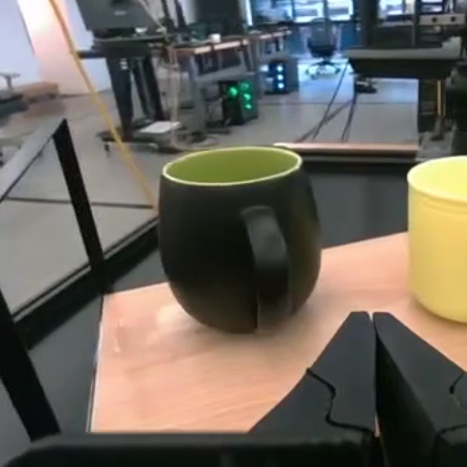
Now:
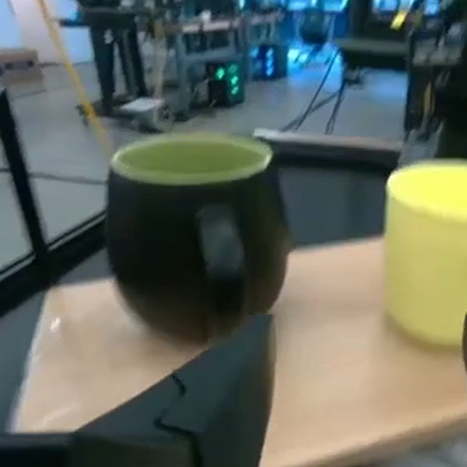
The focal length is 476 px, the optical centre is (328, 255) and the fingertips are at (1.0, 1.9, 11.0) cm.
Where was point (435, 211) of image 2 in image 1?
[453, 198]
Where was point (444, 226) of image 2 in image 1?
[461, 211]
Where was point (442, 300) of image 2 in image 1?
[466, 280]
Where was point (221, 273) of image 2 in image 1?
[269, 265]
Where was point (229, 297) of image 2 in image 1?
[279, 285]
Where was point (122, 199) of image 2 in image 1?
[174, 206]
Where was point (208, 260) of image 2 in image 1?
[256, 255]
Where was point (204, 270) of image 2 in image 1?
[252, 263]
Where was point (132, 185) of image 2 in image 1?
[184, 193]
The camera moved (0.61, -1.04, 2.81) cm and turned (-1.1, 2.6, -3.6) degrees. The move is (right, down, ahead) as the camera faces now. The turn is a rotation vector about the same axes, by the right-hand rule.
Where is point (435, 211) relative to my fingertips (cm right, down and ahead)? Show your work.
In image 1: (453, 198)
Lens distortion: small
With the camera's turn undone = (453, 198) rotated by (1.1, -2.6, 3.6) degrees = (434, 197)
Disparity in y = 197 − 211 = -14 px
Pixels from centre = 197 − 255 = -58 px
Depth = (focal length × move down − pixels from centre × move ahead) / disparity = (476 × (-1.04) − (-58) × 2.81) / (-14) = (-495.04 − (-162.98)) / (-14) = -332.06 / (-14) = 23.7 cm
Right of the camera = (x − centre x) × depth / focal length = (435 − 328) × 23.7 / 476 = 5.3 cm
Down from the camera = (y − centre y) × depth / focal length = (211 − 255) × 23.7 / 476 = -2.2 cm
Offset = (right, down, depth) − fingertips = (5.3, -2.2, 23.7) − (1.0, 1.9, 11.0) = (4.3, -4.1, 12.7) cm
Would the fingertips close on that exact spot? no
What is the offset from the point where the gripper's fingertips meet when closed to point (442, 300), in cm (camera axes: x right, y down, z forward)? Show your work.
In image 1: (466, 280)
Lens distortion: small
With the camera's turn undone = (466, 280) rotated by (1.1, -2.6, 3.6) degrees = (441, 278)
Disparity in y = 278 − 300 = -22 px
Pixels from centre = 278 − 255 = 23 px
Depth = (focal length × move down − pixels from centre × move ahead) / disparity = (476 × (-1.04) − 23 × 2.81) / (-22) = (-495.04 − 64.63) / (-22) = -559.67 / (-22) = 25.4 cm
Right of the camera = (x − centre x) × depth / focal length = (442 − 328) × 25.4 / 476 = 6.1 cm
Down from the camera = (y − centre y) × depth / focal length = (300 − 255) × 25.4 / 476 = 2.4 cm
Offset = (right, down, depth) − fingertips = (6.1, 2.4, 25.4) − (1.0, 1.9, 11.0) = (5.1, 0.5, 14.4) cm
Would the fingertips close on that exact spot? no
